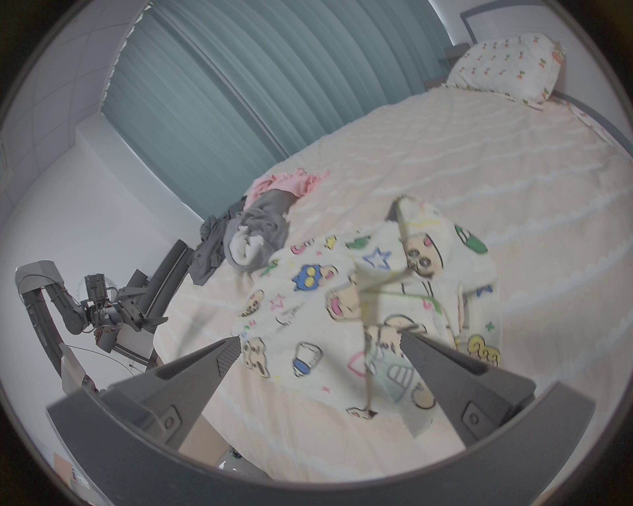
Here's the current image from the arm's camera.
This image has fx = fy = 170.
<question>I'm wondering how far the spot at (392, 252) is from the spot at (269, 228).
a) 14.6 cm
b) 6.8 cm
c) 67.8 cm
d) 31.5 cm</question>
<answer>d) 31.5 cm</answer>
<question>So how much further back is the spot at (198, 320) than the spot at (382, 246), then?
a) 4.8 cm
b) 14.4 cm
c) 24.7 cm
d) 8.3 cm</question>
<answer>c) 24.7 cm</answer>
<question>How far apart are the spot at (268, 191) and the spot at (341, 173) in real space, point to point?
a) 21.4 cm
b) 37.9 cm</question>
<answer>a) 21.4 cm</answer>
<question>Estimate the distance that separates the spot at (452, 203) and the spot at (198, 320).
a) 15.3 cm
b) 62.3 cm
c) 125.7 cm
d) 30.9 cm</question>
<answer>b) 62.3 cm</answer>
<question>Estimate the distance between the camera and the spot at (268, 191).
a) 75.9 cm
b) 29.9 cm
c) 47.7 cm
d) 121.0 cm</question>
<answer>c) 47.7 cm</answer>
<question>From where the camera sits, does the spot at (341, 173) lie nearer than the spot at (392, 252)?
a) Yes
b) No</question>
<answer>b) No</answer>
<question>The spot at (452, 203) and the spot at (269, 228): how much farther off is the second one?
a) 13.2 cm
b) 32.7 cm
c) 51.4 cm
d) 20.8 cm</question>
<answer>d) 20.8 cm</answer>
